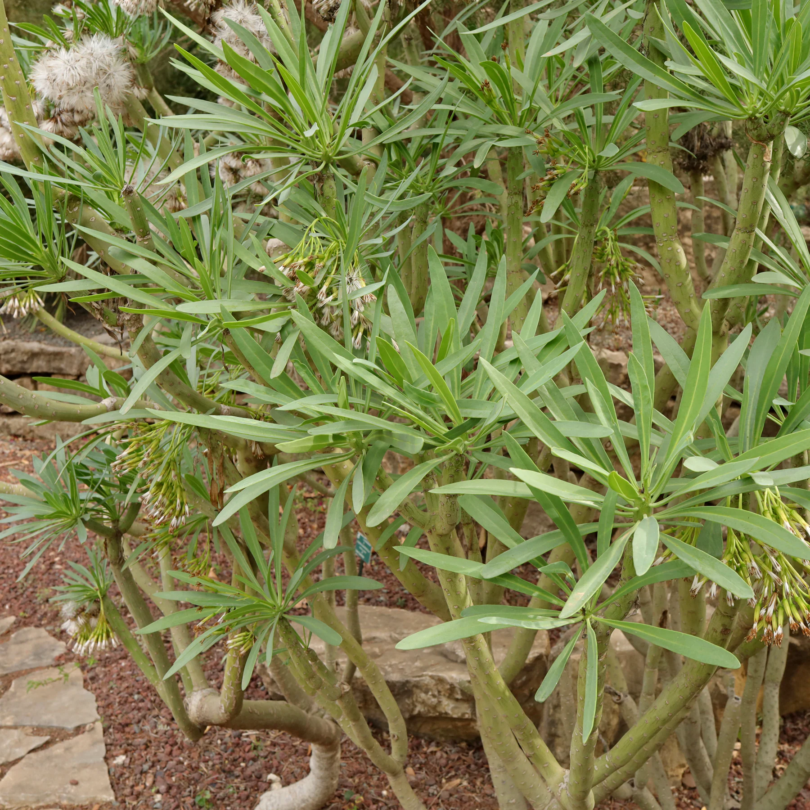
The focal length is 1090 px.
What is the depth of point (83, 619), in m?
1.521
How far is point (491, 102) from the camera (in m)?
1.146
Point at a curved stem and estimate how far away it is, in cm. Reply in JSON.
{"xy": [582, 249], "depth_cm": 128.2}
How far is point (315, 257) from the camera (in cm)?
99.4
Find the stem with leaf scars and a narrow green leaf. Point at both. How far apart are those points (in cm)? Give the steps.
Stem with leaf scars: at (483, 655), depth ≈ 109.2 cm
Narrow green leaf: at (677, 642), depth ≈ 84.9 cm
Offset across the image ≈ 14.8 cm
Depth offset = 109.2 - 84.9 = 24.3 cm
Total distance = √(offset across the image² + depth offset²) = √(14.8² + 24.3²) = 28.5 cm
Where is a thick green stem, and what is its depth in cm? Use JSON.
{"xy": [747, 215], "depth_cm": 102.1}
